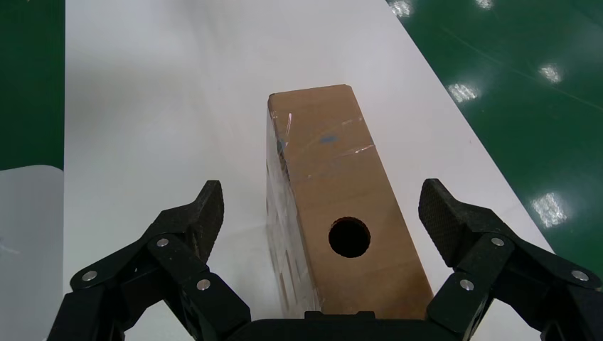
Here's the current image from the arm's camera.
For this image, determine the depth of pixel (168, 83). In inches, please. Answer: 18.2 inches
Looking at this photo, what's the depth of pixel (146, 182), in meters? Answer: 0.391 meters
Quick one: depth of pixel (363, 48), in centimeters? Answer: 53.2 centimeters
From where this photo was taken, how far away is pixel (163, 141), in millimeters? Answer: 419 millimeters
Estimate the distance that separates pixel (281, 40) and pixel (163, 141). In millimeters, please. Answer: 258 millimeters
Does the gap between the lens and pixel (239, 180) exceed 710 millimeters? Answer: no
